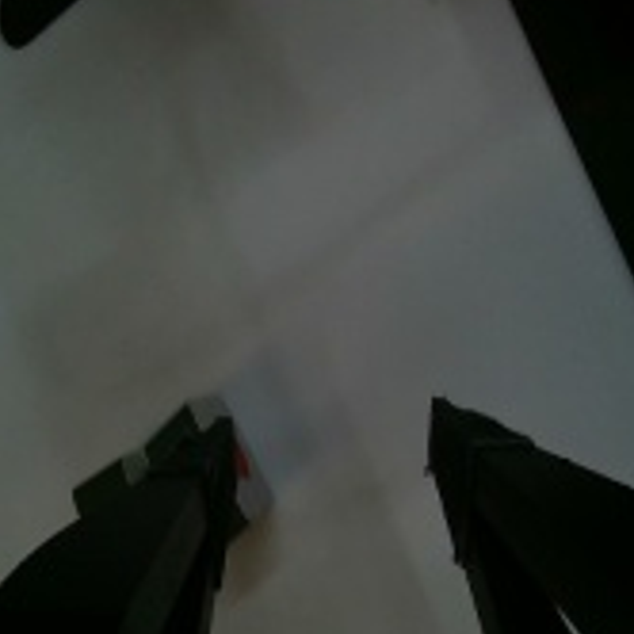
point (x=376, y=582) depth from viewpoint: 9.0 inches
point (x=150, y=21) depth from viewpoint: 9.7 inches
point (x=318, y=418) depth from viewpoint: 9.2 inches
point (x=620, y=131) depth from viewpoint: 8.9 inches
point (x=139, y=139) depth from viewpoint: 9.7 inches
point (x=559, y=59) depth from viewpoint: 9.0 inches
